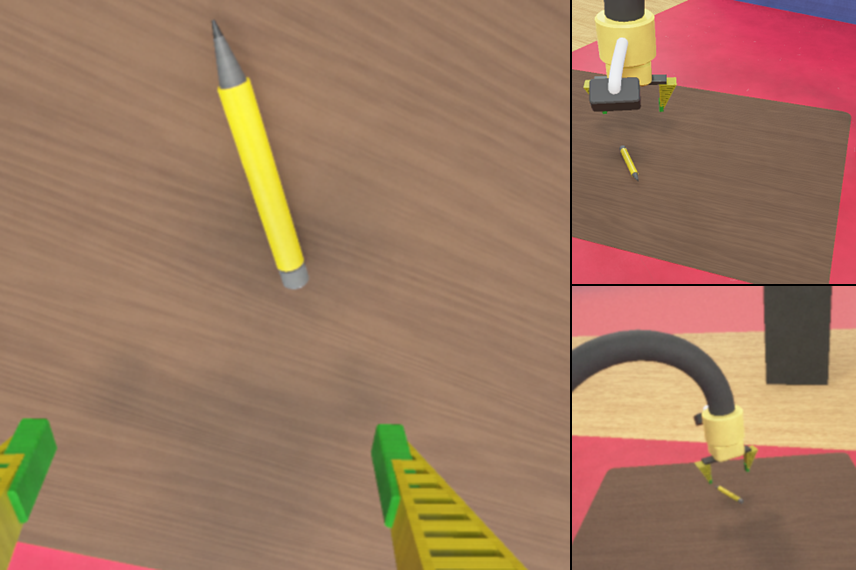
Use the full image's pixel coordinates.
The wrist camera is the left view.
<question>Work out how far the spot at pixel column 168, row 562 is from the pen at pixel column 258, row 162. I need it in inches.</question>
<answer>Around 10.3 in.</answer>
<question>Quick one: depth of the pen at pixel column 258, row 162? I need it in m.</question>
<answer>Around 0.144 m.</answer>
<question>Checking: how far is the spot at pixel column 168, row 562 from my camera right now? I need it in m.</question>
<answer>Around 0.304 m.</answer>
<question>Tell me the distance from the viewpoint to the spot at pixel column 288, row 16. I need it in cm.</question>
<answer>Around 12.9 cm.</answer>
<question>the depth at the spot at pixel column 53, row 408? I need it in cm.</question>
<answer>Around 22.0 cm.</answer>
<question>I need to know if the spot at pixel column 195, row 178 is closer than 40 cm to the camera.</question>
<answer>Yes.</answer>
